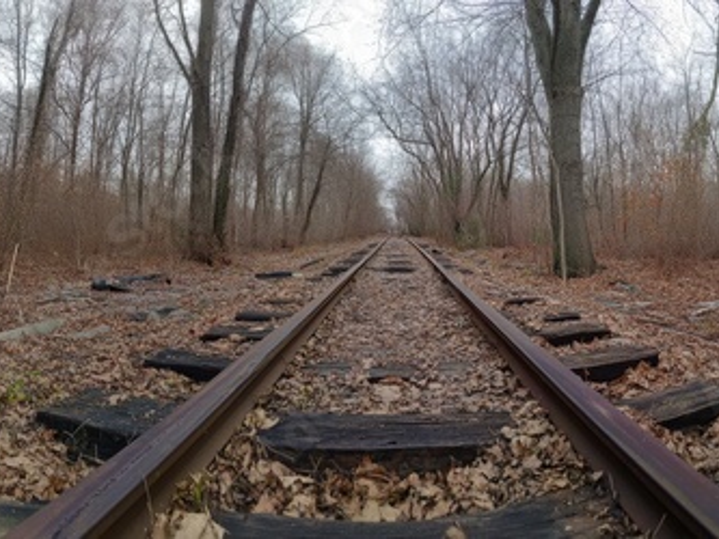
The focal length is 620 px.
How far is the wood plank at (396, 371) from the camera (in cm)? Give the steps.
Endpoints: (367, 372), (419, 370)
Real span ≈ 33.2 cm
Span in the image = √((419 - 367)² + (372 - 370)²) = 52 px
Depth = focal length × real span / span in the image = 620 × 33.2 / 52 = 395.8 cm
